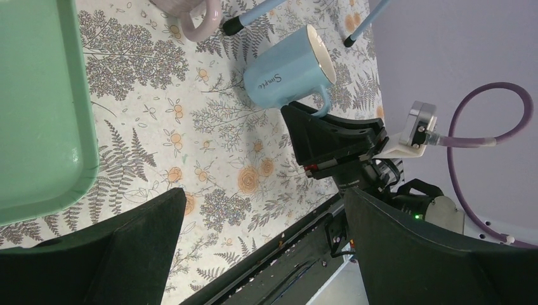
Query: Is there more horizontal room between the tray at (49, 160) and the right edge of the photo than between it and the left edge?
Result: Yes
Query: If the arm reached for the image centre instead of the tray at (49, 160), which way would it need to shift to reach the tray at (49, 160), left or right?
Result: Left
